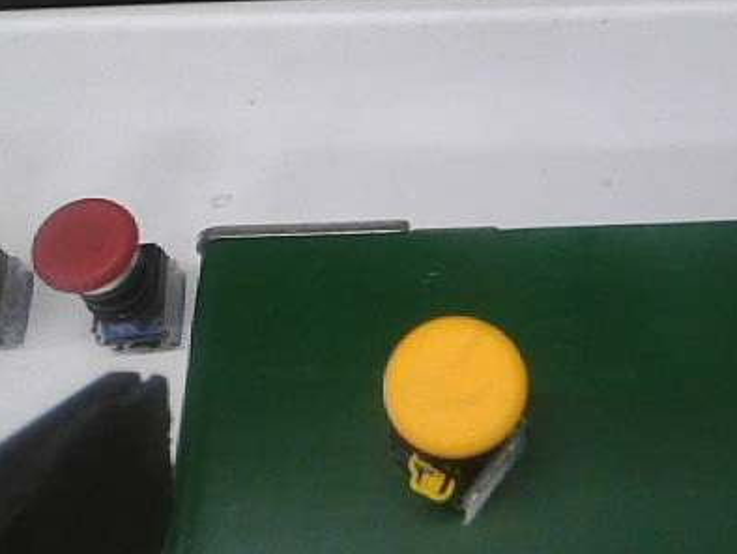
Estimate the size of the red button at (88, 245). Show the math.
True size ~ 3.7 cm
Opposite edges: (34, 245), (137, 245)
Size in the image = 137 - 34 = 103 px
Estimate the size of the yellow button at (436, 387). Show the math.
True size ~ 4.1 cm
Opposite edges: (384, 387), (526, 387)
Size in the image = 526 - 384 = 142 px
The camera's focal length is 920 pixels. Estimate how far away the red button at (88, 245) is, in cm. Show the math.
Distance = focal length * true size / size in the image = 920 * 3.7 / 103 = 33.0 cm
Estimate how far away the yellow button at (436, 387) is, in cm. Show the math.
Distance = focal length * true size / size in the image = 920 * 4.1 / 142 = 26.6 cm
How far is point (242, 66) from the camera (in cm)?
46.2
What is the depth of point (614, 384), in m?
0.32
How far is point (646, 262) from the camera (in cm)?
33.4
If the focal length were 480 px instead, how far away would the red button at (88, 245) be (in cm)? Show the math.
Distance = focal length * true size / size in the image = 480 * 3.7 / 103 = 17.2 cm
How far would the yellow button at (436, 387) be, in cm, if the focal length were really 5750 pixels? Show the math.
Distance = focal length * true size / size in the image = 5750 * 4.1 / 142 = 166.0 cm
